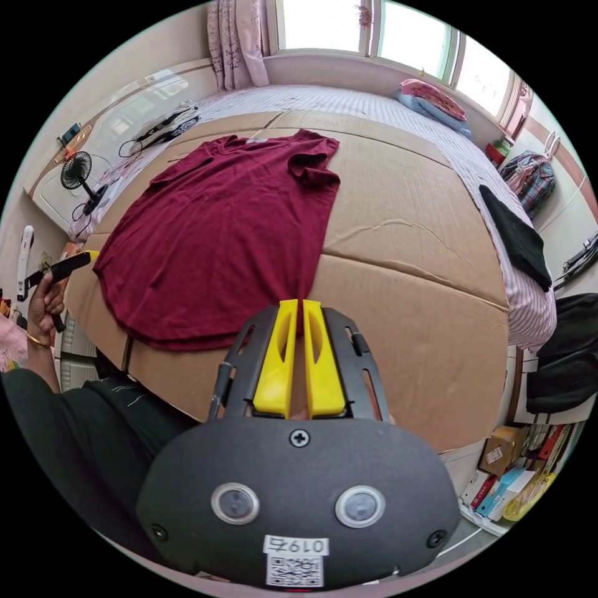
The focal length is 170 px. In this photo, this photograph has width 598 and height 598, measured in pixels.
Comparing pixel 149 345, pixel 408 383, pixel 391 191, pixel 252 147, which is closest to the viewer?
pixel 408 383

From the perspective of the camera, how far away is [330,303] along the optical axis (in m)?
0.217

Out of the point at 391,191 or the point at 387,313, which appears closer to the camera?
the point at 387,313

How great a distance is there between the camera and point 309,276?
8.82 inches

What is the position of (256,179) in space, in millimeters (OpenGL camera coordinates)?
(-87, 246, -294)

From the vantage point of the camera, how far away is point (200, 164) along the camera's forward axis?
33.9 cm

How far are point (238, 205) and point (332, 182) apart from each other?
17.9 centimetres

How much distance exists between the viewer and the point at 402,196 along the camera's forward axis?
0.284 metres

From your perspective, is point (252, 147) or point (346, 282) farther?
point (252, 147)

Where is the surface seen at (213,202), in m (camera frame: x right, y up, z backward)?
(-0.166, 0.188, -0.277)

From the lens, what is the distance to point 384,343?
20.1 centimetres

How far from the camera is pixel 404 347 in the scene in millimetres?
198

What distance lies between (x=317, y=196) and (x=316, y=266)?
14.3 cm

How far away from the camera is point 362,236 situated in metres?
0.248

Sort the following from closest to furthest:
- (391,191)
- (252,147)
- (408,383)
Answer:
1. (408,383)
2. (391,191)
3. (252,147)

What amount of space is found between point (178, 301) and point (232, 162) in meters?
0.348

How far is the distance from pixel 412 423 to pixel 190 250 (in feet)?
1.366

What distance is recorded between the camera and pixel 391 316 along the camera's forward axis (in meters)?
0.210

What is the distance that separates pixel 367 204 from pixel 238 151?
367mm

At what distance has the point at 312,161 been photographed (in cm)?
30.2

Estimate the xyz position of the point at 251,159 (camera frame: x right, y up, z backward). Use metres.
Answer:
(-0.116, 0.335, -0.323)

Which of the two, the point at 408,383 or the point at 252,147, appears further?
the point at 252,147

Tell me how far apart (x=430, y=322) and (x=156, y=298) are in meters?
0.415
